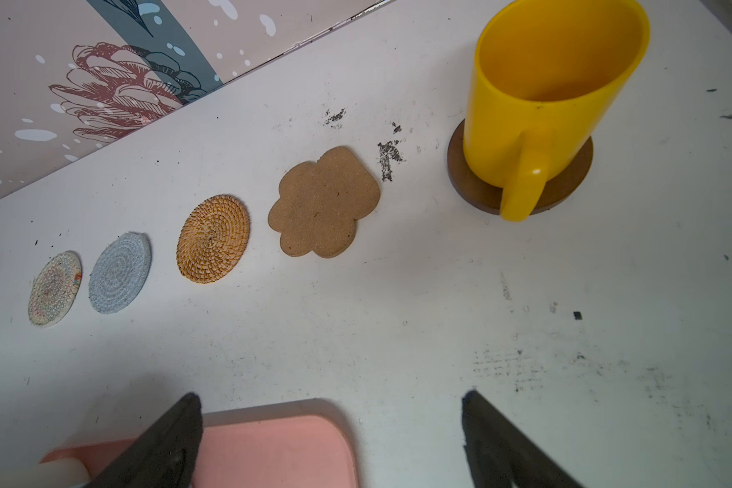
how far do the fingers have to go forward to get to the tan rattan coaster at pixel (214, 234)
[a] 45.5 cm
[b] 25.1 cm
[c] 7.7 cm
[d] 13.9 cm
b
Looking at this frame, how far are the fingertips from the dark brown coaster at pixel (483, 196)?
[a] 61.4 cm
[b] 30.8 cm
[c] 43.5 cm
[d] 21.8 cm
d
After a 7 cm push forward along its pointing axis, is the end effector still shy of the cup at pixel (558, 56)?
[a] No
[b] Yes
b
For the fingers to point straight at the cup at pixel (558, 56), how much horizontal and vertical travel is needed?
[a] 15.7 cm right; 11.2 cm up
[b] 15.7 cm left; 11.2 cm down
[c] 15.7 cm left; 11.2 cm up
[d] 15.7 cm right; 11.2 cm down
a
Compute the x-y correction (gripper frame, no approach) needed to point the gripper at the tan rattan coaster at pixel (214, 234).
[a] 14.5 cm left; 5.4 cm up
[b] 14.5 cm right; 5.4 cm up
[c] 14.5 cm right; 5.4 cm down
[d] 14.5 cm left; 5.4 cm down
d
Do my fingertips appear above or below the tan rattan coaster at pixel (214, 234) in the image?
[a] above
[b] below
b
